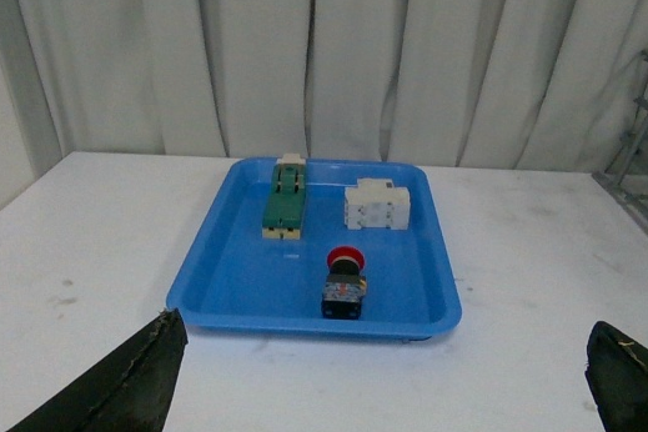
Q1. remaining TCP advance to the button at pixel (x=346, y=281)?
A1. roughly 29.7 centimeters

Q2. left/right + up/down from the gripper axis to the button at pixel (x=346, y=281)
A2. 0.4 centimeters to the right; 22.3 centimeters down

